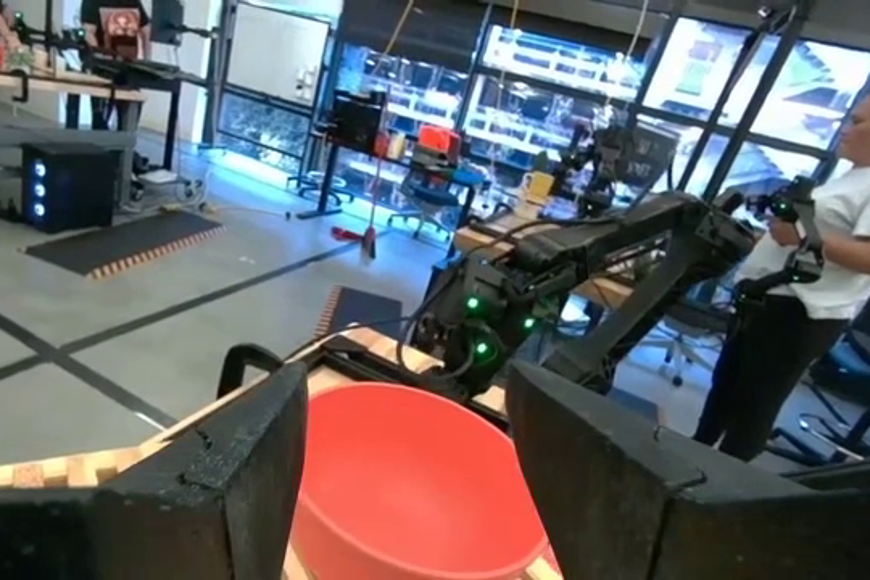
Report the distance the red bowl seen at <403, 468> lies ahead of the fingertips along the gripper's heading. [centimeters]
20.0 cm
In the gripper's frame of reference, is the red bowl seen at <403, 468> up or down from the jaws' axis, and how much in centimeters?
down by 17.8 cm
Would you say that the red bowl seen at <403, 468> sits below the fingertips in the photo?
yes
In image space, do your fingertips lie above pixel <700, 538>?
yes
